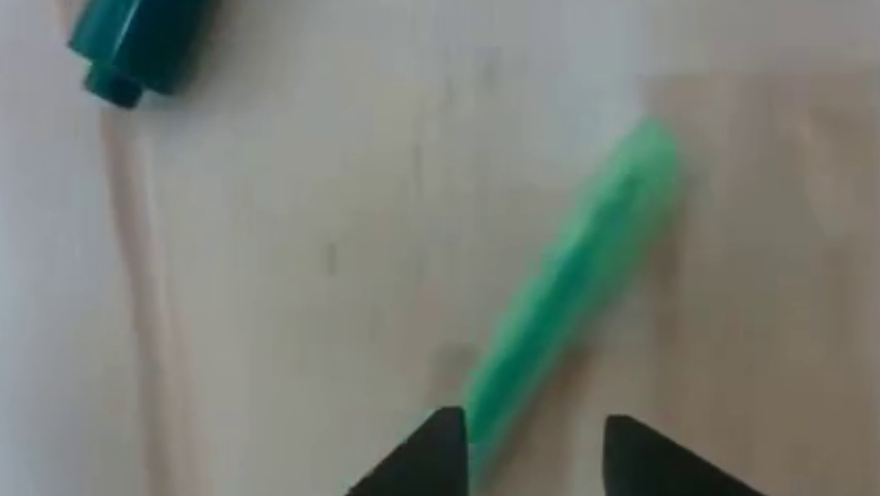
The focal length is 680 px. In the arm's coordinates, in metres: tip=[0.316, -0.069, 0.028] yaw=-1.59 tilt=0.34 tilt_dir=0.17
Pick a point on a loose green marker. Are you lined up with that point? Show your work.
Loose green marker: at (568, 291)
Going straight down, the gripper lands at: (541, 421)
Offset right in the picture ≈ 0.005 m
Offset up in the picture ≈ 0.025 m
Picture right, in the arm's axes = (cos(yaw), sin(yaw)) = (cos(-1.59), sin(-1.59)) = (-0.019, -1.000)
Picture up, in the arm's axes = (-sin(yaw), cos(yaw)) = (1.000, -0.019)
Move = offset right × picture right + offset up × picture up = 0.005 × (-0.019, -1.000) + 0.025 × (1.000, -0.019) = (0.025, -0.005) m
New position = tip + move = (0.316, -0.069) + (0.025, -0.005) = (0.341, -0.074) m
Length of the move = √(0.025² + (-0.005)²) = 0.025 m
Lined up (within 0.02 m)? 0.025 ≥ 0.02, so no
